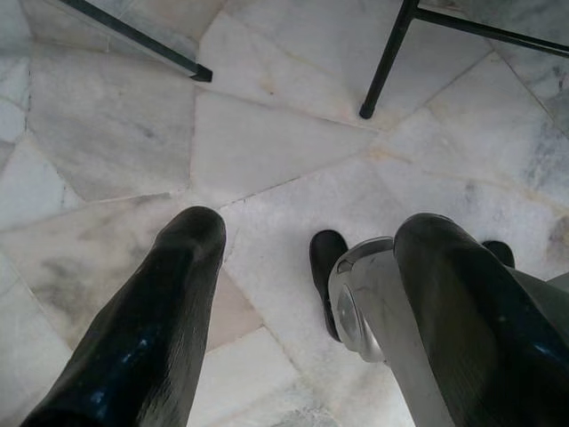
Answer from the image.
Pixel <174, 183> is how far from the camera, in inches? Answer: 24.8 inches
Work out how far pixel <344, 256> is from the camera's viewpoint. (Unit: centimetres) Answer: 31.1 centimetres
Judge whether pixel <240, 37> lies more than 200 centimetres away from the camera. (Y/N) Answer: N
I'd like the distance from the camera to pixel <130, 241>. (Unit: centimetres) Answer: 62.9 centimetres
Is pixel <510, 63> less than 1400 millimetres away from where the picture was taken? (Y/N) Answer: Y
